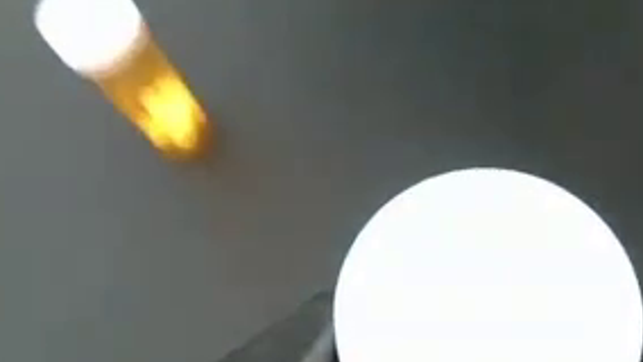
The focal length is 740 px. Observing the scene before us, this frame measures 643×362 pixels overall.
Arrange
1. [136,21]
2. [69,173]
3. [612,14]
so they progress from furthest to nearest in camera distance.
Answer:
[69,173]
[612,14]
[136,21]

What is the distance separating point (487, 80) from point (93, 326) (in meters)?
0.153

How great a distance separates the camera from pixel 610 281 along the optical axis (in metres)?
0.087

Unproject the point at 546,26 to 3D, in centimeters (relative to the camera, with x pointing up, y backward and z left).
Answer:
(5.4, -25.0, -7.9)

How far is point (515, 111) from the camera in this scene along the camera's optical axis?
23.8 centimetres

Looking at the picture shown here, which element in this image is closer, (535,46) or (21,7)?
(535,46)

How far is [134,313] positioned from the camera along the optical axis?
0.243 metres

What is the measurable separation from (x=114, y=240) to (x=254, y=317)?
6.1cm

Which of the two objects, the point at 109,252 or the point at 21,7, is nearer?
the point at 109,252

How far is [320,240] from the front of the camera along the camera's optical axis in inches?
9.30

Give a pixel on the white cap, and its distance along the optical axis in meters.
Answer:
(490, 322), 0.088 meters

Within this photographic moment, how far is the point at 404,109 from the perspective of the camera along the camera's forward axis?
9.86 inches

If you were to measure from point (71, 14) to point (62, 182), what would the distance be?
0.245ft

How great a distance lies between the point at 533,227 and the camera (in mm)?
92

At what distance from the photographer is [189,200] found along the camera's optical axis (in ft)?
0.845

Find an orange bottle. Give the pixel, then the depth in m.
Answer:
[121,62], 0.223 m

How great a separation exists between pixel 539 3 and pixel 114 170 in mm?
163

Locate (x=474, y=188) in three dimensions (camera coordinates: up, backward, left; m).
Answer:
(-0.001, -0.096, -0.020)

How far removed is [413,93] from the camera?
25.3 cm
